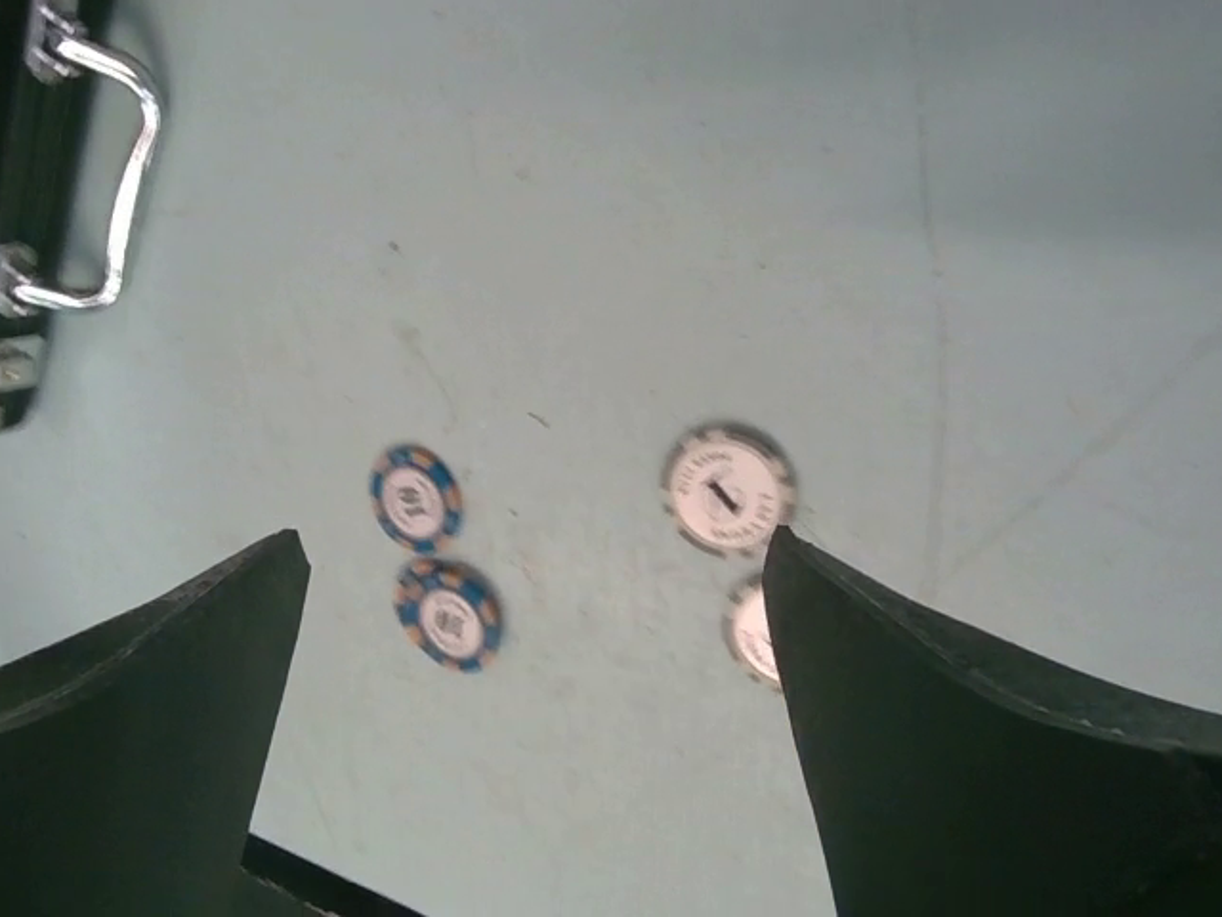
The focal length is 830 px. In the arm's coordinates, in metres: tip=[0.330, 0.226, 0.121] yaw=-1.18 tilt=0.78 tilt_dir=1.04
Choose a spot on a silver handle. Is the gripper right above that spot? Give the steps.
Silver handle: at (63, 56)
Where the gripper would land: (725, 421)
Gap right in the picture ~ -0.235 m
Gap up in the picture ~ 0.112 m
Picture right, in the arm's axes = (cos(yaw), sin(yaw)) = (cos(-1.18), sin(-1.18)) = (0.381, -0.925)
Picture up, in the arm's axes = (-sin(yaw), cos(yaw)) = (0.925, 0.381)
Move = gap right * picture right + gap up * picture up = -0.235 * (0.381, -0.925) + 0.112 * (0.925, 0.381) = (0.014, 0.260) m
Goal = tip + move = (0.330, 0.226) + (0.014, 0.260) = (0.344, 0.486) m
Distance to move = sqrt(0.014**2 + 0.260**2) = 0.260 m
Lined up (within 0.02 m)? 0.260 >= 0.02, so no
